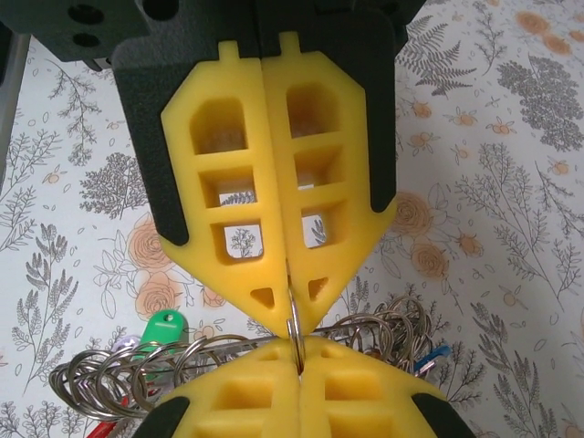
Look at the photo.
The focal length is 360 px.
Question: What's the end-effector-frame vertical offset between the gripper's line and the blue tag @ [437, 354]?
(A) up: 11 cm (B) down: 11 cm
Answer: B

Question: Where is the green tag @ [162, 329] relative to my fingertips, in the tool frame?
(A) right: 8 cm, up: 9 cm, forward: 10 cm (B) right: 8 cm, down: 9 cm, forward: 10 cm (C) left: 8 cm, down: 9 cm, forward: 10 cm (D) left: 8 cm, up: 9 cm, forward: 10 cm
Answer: C

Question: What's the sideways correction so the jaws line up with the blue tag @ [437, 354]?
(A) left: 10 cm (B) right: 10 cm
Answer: B

